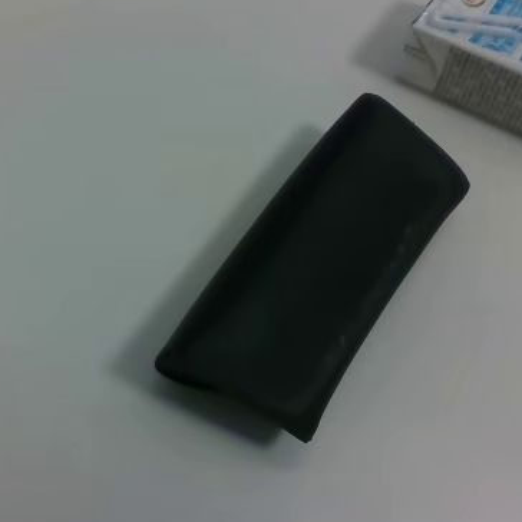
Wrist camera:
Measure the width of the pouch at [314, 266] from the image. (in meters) 0.070 m.
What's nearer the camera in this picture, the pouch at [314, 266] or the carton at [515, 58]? The pouch.
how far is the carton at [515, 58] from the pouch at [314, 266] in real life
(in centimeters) 16.8 cm.
